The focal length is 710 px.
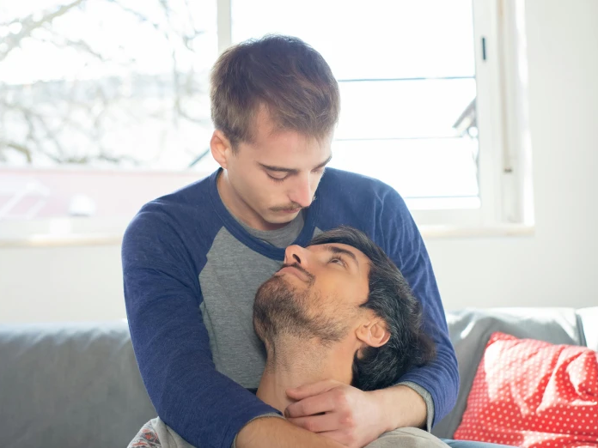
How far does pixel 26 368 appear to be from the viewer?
2.46 m

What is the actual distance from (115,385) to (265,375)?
1124mm

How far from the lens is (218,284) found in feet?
5.40

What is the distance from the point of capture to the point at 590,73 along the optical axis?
3053 mm

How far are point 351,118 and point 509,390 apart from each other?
148 cm

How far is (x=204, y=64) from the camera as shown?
330 centimetres

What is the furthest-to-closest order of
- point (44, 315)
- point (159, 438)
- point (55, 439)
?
1. point (44, 315)
2. point (55, 439)
3. point (159, 438)

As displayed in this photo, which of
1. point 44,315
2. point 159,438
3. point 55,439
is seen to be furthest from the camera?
point 44,315

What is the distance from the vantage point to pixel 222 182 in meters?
1.76

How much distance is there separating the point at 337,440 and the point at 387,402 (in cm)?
15

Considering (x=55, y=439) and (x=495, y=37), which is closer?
(x=55, y=439)

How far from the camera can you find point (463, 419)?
242 centimetres

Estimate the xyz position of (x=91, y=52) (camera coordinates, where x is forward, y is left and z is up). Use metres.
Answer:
(3.27, 0.95, 0.79)

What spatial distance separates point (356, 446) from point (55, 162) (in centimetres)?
243

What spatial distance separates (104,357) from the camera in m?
2.50

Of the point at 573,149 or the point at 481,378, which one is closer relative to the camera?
the point at 481,378

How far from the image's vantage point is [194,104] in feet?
10.8

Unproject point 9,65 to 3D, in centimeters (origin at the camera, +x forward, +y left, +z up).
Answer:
(325, 132, 72)

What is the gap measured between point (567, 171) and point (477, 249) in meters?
0.51

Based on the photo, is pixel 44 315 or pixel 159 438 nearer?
pixel 159 438

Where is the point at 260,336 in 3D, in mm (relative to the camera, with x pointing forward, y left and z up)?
(1523, 82, -241)

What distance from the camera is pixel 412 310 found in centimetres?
157

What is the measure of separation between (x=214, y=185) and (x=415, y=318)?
0.58 m
